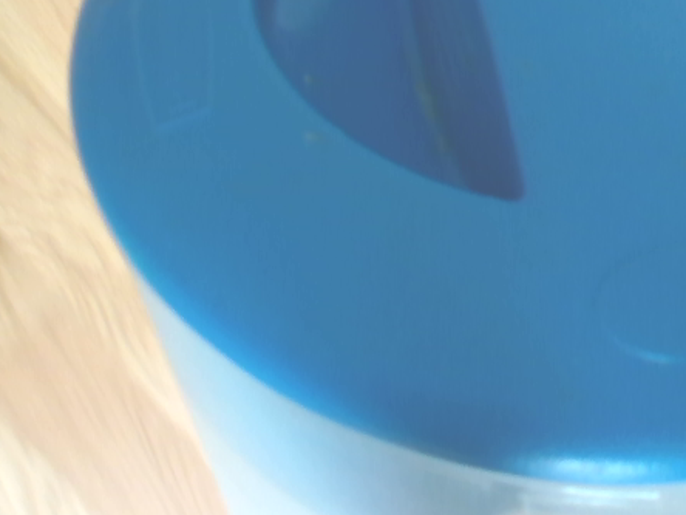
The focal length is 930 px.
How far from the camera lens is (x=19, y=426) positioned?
1.278ft

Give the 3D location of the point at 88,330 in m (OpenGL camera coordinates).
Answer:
(-0.105, -0.030, -0.388)

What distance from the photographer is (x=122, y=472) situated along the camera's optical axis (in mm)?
401

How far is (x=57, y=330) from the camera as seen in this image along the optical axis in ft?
1.267

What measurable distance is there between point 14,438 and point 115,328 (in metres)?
0.061

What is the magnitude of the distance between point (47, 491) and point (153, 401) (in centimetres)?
5.7

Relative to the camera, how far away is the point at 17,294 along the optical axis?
38.3 centimetres

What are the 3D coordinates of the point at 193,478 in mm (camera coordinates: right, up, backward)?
(-64, -95, -405)

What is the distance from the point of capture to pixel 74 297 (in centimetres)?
38.5

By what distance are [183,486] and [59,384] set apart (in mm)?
69

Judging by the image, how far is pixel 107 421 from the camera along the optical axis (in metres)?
0.396

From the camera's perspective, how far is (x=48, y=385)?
1.277ft

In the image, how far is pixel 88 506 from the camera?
40.1 centimetres

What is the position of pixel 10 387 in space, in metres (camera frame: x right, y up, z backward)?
(-0.137, -0.053, -0.387)

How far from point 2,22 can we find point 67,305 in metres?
0.116

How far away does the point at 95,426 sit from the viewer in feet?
1.297
